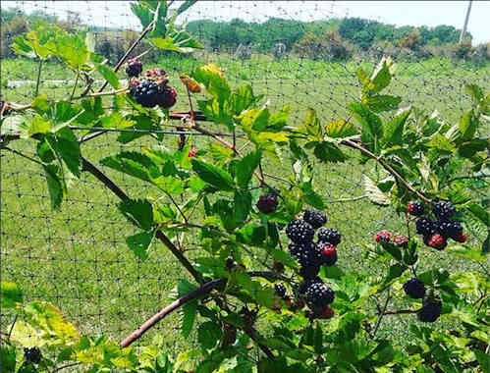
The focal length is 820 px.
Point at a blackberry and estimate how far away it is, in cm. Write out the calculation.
Location: (319, 295)
Edge pixels: (306, 297), (333, 293)
Span in the image = √((333 - 306)² + (297 - 293)²) = 27 px
Physical span ≈ 2.1 cm
Distance = focal length · physical span / span in the image = 820 · 2.1 / 27 = 63.8 cm
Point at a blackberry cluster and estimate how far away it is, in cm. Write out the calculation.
Location: (440, 227)
Edge pixels: (423, 240), (455, 211)
Span in the image = √((455 - 423)² + (240 - 211)²) = 43 px
Physical span ≈ 3.7 cm
Distance = focal length · physical span / span in the image = 820 · 3.7 / 43 = 70.6 cm
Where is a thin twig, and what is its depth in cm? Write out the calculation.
Location: (385, 167)
Edge pixels: (347, 139), (431, 201)
Span in the image = √((431 - 347)² + (201 - 139)²) = 104 px
Physical span ≈ 9.0 cm
Distance = focal length · physical span / span in the image = 820 · 9.0 / 104 = 71.0 cm
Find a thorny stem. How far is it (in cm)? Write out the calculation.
Location: (158, 232)
Edge pixels: (81, 157), (202, 282)
Span in the image = √((202 - 81)² + (282 - 157)²) = 174 px
Physical span ≈ 14.2 cm
Distance = focal length · physical span / span in the image = 820 · 14.2 / 174 = 66.9 cm
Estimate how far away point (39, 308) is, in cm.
62.0
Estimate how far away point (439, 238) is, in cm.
71.0
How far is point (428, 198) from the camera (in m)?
0.719
